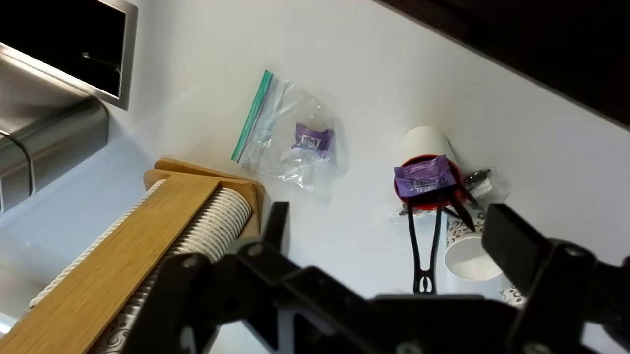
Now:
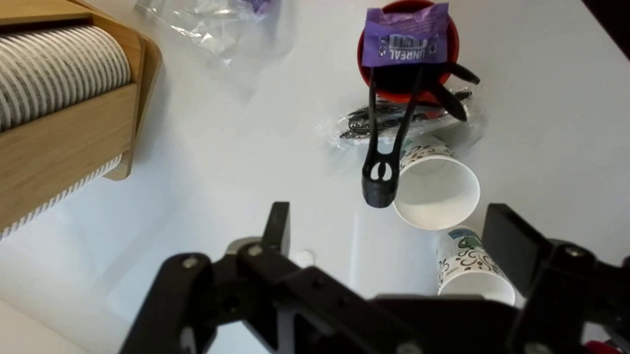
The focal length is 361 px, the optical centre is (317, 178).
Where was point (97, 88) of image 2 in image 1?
[237, 231]
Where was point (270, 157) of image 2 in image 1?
[352, 235]
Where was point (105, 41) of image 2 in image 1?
[233, 196]
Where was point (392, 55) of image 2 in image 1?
[417, 190]
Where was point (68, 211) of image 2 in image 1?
hidden
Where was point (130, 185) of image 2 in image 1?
hidden
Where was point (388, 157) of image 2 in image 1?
[428, 273]
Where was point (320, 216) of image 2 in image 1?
[399, 266]
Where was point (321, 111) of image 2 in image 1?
[381, 201]
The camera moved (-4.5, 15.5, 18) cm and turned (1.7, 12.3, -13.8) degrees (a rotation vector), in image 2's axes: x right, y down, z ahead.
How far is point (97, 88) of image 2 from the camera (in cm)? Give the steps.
Same point in image 1: (237, 231)
Lens distortion: small
Corrected for the turn = (237, 231) rotated by (-1.7, -12.3, 13.8) degrees = (137, 214)
Disparity in y = 214 − 88 = 126 px
Pixels from centre = 214 − 178 = 36 px
Depth = (focal length × move down − pixels from centre × move ahead) ÷ disparity = (361 × 15.5 − 36 × 18) ÷ 126 = (5595.5 − 648) ÷ 126 = 4947.5 ÷ 126 = 39.3 cm
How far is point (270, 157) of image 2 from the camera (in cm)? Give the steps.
Same point in image 1: (352, 235)
Lens distortion: small
Corrected for the turn = (352, 235) rotated by (-1.7, -12.3, 13.8) degrees = (259, 244)
Disparity in y = 244 − 157 = 87 px
Pixels from centre = 244 − 178 = 66 px
Depth = (focal length × move down − pixels from centre × move ahead) ÷ disparity = (361 × 15.5 − 66 × 18) ÷ 87 = (5595.5 − 1188) ÷ 87 = 4407.5 ÷ 87 = 50.7 cm
